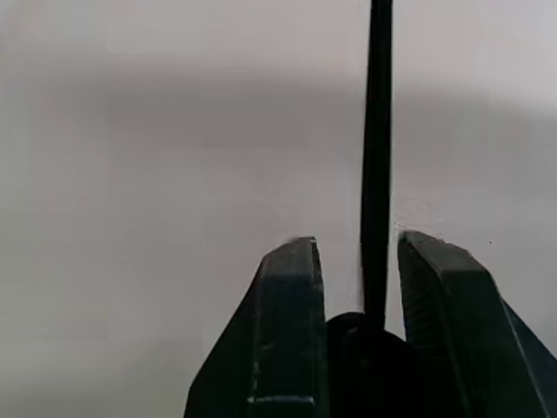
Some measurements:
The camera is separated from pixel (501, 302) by 7.3 cm.
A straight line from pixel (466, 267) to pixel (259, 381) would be 3.3 cm long.
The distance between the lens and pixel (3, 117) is 25.1 cm.
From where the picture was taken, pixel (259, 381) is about 6.4 cm away.
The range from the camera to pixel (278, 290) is 7.7 cm.
